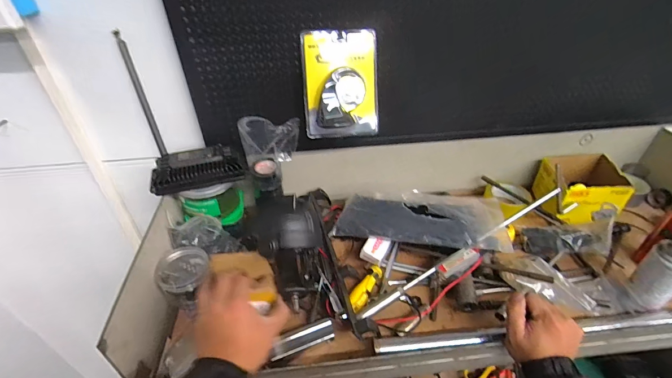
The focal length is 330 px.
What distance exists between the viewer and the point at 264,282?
50.3cm

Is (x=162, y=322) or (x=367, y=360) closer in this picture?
(x=367, y=360)

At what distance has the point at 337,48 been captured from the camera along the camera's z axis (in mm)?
598

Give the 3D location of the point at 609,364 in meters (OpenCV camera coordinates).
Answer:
(0.678, 0.436, 0.827)

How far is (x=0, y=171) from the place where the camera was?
834mm

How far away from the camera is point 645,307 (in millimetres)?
597

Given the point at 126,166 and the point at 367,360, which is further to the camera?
the point at 126,166

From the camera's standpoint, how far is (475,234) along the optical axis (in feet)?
2.007

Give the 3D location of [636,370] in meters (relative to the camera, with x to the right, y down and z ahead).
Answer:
(0.724, 0.438, 0.804)

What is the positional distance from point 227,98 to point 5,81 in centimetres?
55.0

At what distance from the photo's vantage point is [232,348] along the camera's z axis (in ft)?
1.297

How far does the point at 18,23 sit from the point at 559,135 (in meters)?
1.012

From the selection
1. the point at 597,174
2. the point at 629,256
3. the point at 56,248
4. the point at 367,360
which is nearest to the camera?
the point at 367,360

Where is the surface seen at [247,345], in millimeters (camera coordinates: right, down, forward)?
(-107, 188, 401)

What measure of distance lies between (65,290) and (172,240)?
2.235 ft

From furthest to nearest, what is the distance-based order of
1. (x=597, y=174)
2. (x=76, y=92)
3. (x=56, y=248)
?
(x=56, y=248) > (x=597, y=174) > (x=76, y=92)

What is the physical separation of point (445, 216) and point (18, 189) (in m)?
1.066

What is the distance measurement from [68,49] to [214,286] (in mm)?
505

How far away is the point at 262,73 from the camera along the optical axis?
2.043 feet

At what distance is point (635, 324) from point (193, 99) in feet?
2.808

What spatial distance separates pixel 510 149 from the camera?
2.605 feet

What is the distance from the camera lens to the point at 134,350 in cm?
46.9

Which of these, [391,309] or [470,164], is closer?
[391,309]
